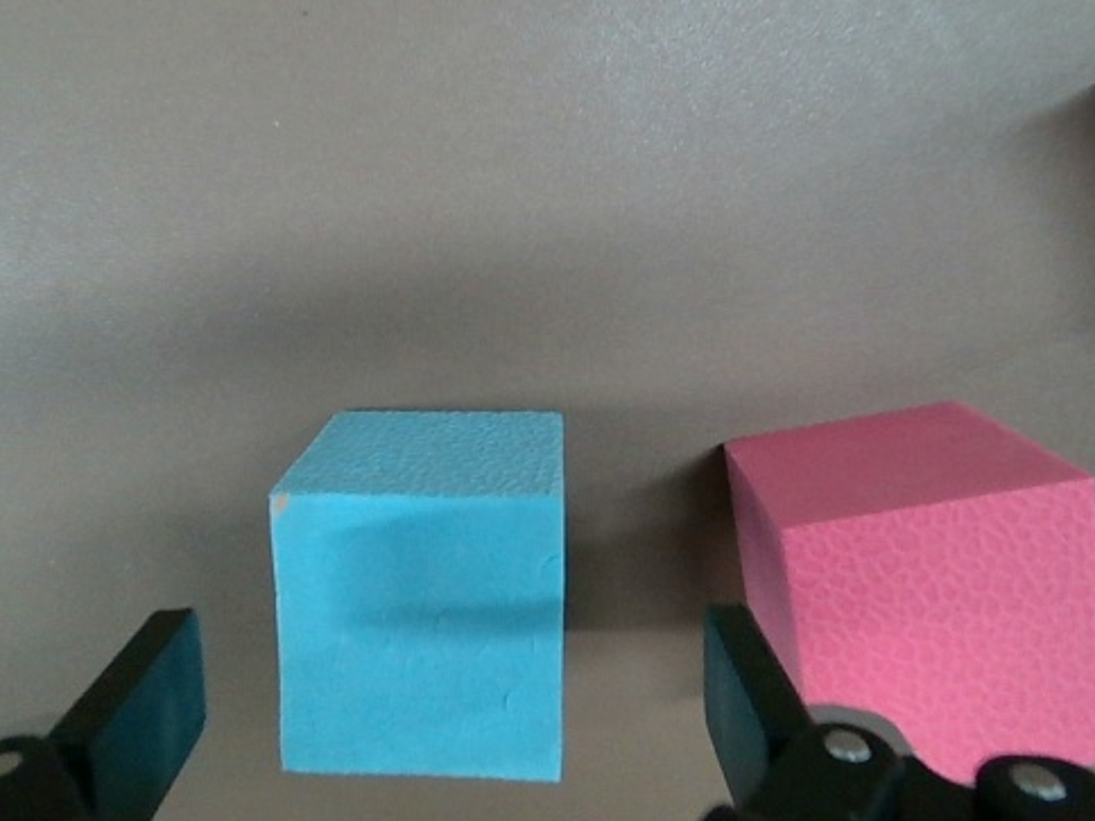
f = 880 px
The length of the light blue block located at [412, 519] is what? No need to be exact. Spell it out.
Eight centimetres.
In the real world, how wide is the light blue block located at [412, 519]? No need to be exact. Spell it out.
Six centimetres.
